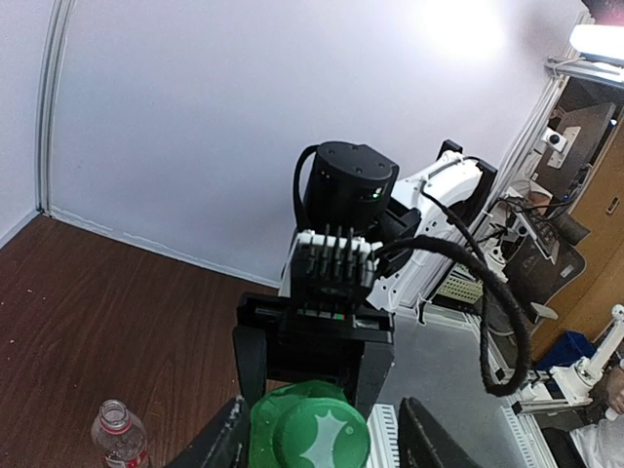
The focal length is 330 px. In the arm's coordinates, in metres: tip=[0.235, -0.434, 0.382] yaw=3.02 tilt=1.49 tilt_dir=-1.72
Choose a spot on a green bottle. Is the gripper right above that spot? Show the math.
Green bottle: at (306, 426)
Going straight down, the gripper lands at: (324, 414)
Offset right in the image ≈ -0.005 m
Offset up in the image ≈ -0.006 m
Image right, in the arm's axes = (cos(yaw), sin(yaw)) = (cos(3.02), sin(3.02)) = (-0.993, 0.121)
Image up, in the arm's axes = (-sin(yaw), cos(yaw)) = (-0.121, -0.993)
Move = offset right × image right + offset up × image up = -0.005 × (-0.993, 0.121) + (-0.006) × (-0.121, -0.993) = (0.006, 0.005) m
Goal = tip + move = (0.235, -0.434) + (0.006, 0.005) = (0.241, -0.429) m
Length of the move = √(0.006² + 0.005²) = 0.008 m
Lined up (within 0.02 m)? 0.008 < 0.02, so yes
